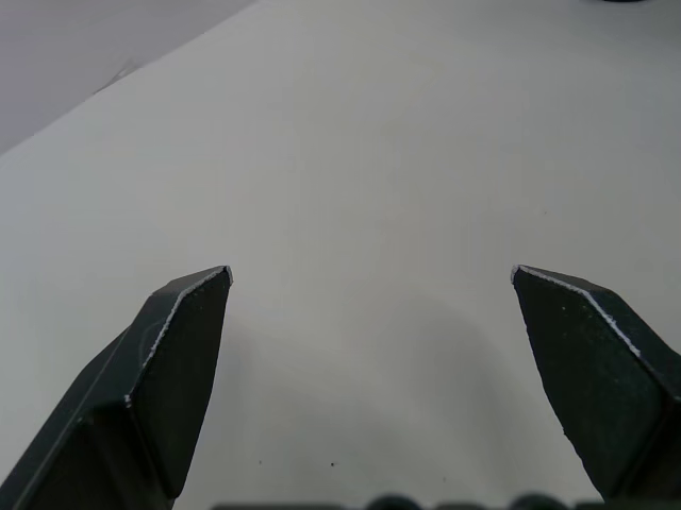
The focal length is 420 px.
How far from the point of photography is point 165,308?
0.226ft

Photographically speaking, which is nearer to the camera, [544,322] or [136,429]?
[136,429]

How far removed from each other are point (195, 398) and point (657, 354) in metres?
0.074

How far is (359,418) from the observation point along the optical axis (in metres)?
0.112

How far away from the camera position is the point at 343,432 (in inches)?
4.30

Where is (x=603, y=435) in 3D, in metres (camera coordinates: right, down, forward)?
(0.042, 0.029, 0.067)

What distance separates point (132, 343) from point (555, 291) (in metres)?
0.075

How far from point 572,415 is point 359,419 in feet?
0.176

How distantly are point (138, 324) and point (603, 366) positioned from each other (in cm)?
7.4

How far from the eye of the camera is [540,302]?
0.285 ft

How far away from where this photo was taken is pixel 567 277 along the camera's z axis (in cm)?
8.4

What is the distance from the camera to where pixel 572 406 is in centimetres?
7.5

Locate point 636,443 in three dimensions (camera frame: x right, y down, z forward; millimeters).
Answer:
(43, 28, 61)

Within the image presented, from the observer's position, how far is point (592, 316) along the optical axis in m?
0.070

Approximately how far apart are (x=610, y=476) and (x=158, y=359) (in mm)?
73

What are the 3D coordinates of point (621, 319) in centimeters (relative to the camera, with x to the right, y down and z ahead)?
(4.5, 1.0, 6.6)

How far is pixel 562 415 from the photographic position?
0.257 ft

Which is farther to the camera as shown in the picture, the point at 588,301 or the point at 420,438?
the point at 420,438

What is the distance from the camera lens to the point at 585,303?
2.82 inches

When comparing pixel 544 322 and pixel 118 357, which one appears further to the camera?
pixel 544 322

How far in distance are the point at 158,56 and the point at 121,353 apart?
33.4cm
